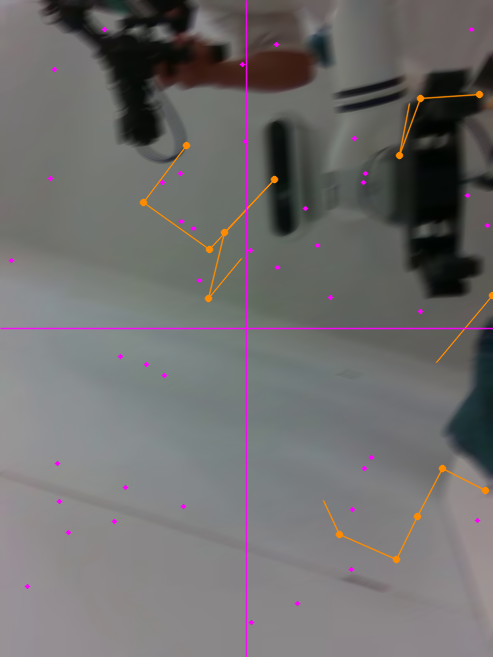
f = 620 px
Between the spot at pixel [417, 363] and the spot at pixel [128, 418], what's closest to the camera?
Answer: the spot at pixel [128, 418]
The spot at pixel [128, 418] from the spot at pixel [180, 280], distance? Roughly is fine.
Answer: 0.9 meters
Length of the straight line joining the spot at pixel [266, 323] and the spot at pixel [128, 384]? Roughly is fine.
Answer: 0.7 meters
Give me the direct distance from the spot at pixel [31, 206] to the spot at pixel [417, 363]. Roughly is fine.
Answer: 1.2 meters
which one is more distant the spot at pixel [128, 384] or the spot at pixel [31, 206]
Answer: the spot at pixel [31, 206]
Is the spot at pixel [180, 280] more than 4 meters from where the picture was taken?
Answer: no
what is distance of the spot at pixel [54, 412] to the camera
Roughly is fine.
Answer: 0.9 meters
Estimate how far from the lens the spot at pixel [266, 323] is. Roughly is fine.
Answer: 1.7 meters
